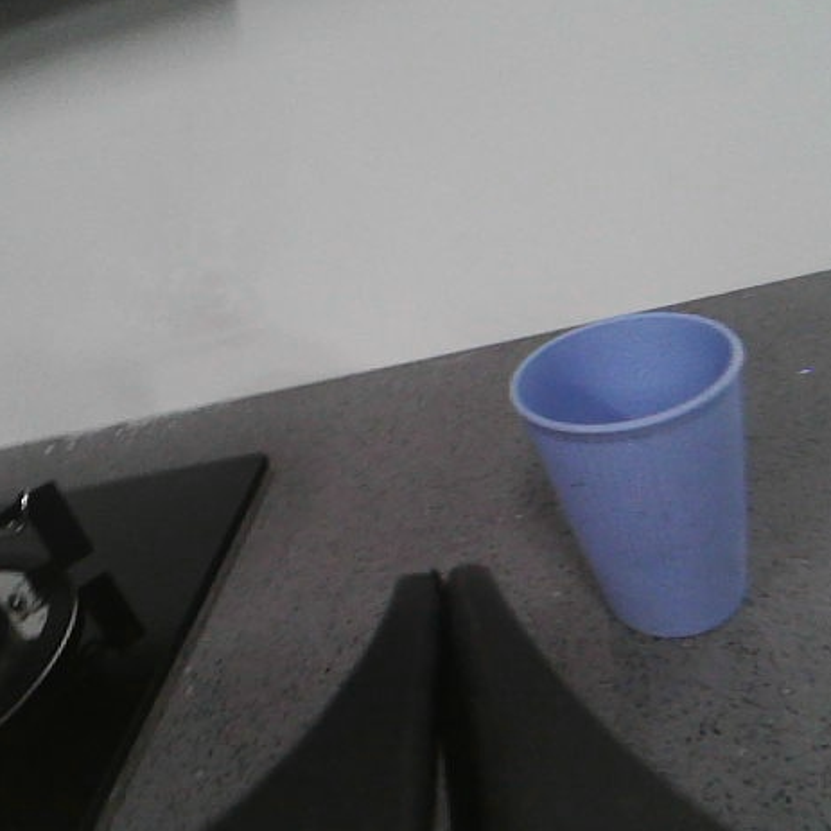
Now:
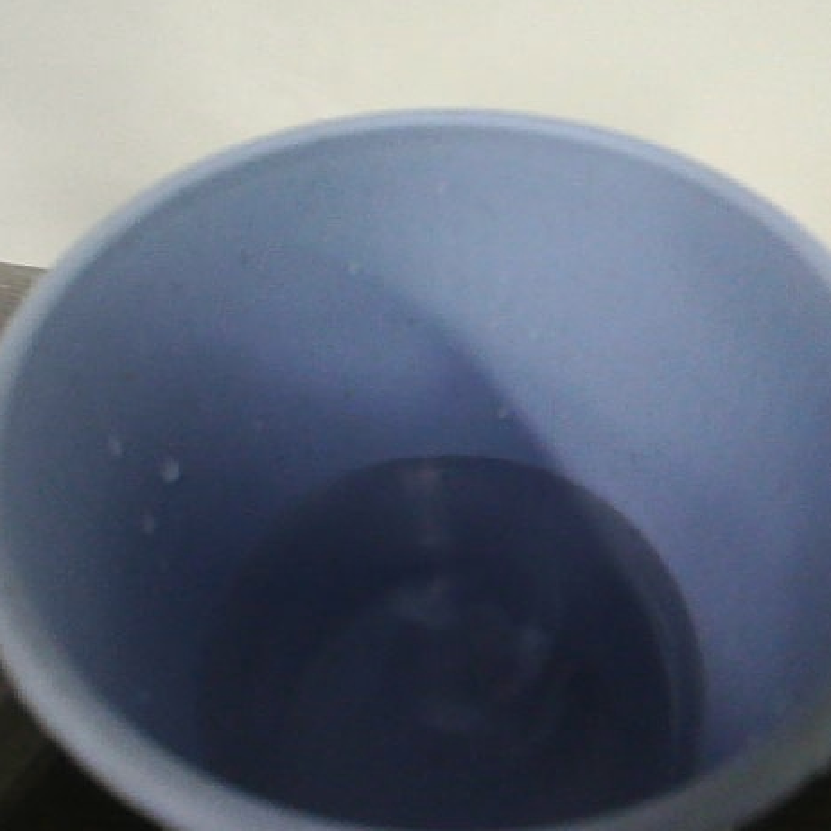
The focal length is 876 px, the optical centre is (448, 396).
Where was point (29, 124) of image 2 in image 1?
[39, 332]
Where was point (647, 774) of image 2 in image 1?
on the gripper
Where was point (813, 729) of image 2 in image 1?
on the gripper
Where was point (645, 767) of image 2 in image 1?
on the gripper
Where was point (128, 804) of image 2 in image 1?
on the gripper
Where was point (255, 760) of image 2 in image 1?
on the gripper
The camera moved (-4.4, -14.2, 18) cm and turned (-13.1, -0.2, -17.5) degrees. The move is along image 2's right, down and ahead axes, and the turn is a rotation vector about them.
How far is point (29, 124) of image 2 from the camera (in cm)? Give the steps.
In image 1: (39, 332)
Lens distortion: small
Without the rotation = (39, 332) rotated by (13.1, 0.2, 17.5) degrees = (90, -3)
Parallax in y = -3 − 124 = -127 px
Pixels from centre = -3 − 396 = -399 px
Depth = (focal length × move down − pixels from centre × move ahead) / parallax = (876 × (-14.2) − (-399) × 18) / (-127) = (-12439.2 − (-7182)) / (-127) = -5257.2 / (-127) = 41.4 cm
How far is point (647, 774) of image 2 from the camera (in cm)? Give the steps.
In image 1: it moves with the camera, so can't triangulate
Depth by eye ≈ 9.8 cm
